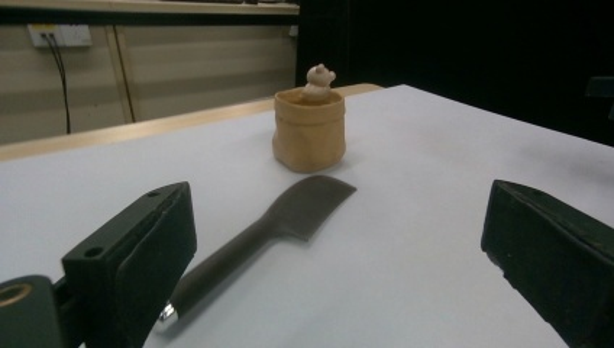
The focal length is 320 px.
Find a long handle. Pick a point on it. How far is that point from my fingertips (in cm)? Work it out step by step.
Where the fingertips would meet: pixel (334, 195), depth ~ 11.4 cm
Long handle: pixel (261, 235), depth ~ 24.6 cm
Ahead = object depth - fingertip depth = 24.6 - 11.4 = 13.2 cm
Right of the fingertips ~ -4.5 cm
Down from the fingertips ~ 4.0 cm
Straight-line distance = sqrt(ahead**2 + right**2 + down**2) = sqrt(13.2**2 + (-4.5)**2 + 4.0**2) = 14.5 cm
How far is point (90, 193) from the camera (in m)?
0.288
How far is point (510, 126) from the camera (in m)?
0.545
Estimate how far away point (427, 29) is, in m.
1.071
